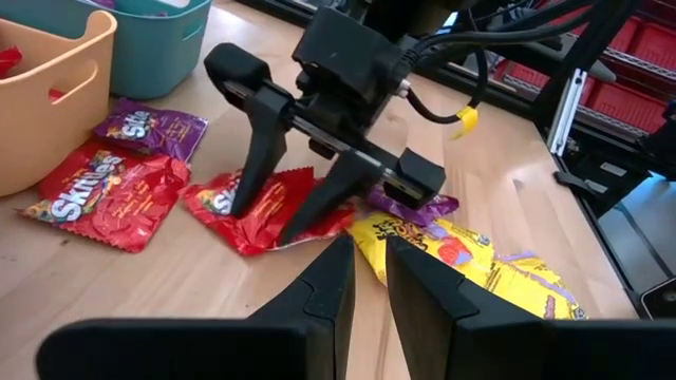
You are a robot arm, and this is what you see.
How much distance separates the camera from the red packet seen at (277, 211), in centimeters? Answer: Roughly 23.9 cm
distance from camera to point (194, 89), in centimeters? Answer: Roughly 34.7 cm
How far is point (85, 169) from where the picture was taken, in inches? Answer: Roughly 8.5 in
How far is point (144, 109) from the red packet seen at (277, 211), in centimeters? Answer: Roughly 15.6 cm
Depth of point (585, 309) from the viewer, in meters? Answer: Roughly 0.281 m
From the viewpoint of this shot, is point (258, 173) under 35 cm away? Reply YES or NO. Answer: YES
